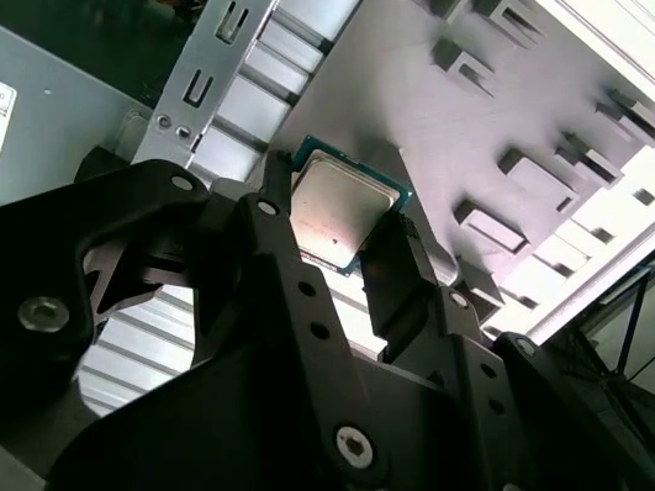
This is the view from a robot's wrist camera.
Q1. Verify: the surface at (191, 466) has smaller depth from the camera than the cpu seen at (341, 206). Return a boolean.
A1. True

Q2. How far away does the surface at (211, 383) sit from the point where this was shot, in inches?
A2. 2.8 in or so.

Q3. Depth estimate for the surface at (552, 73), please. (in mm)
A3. It's roughly 316 mm from the lens.

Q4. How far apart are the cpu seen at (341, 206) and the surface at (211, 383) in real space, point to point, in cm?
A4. That's roughly 8.5 cm.

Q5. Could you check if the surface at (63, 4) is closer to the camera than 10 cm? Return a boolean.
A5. False

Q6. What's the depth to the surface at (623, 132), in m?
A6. It's roughly 0.338 m from the lens.

